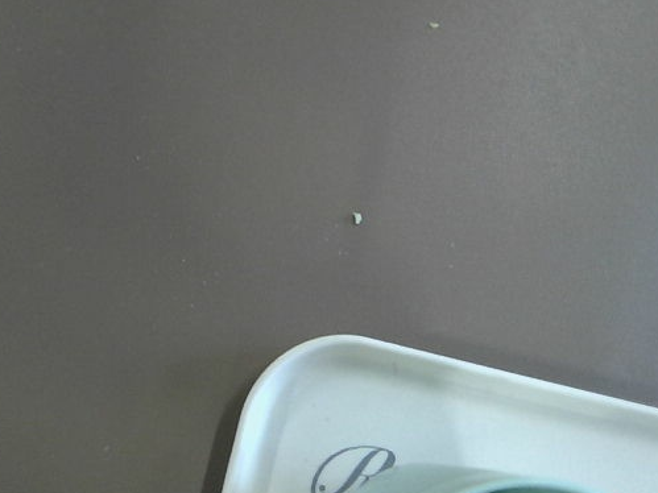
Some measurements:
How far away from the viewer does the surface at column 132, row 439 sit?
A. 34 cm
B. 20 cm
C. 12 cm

B.

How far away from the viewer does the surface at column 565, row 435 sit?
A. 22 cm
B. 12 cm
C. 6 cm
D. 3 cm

A.

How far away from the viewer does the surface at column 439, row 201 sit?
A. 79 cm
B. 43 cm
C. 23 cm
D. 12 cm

C.

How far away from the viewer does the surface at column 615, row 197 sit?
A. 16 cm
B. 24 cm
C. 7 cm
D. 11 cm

B.

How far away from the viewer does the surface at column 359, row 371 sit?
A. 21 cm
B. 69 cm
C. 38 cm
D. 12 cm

A.

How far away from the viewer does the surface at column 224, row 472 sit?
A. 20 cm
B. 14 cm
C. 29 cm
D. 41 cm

A.

